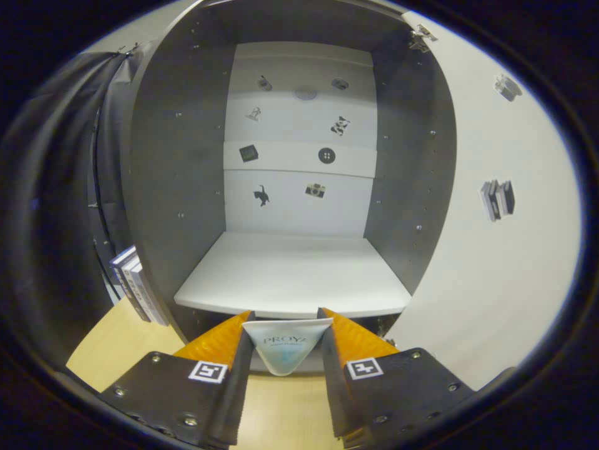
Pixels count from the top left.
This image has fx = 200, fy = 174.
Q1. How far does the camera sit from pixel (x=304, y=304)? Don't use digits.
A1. Twenty-five centimetres

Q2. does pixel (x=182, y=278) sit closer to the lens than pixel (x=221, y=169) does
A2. Yes

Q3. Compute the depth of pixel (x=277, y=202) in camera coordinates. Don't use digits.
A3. Forty-seven centimetres

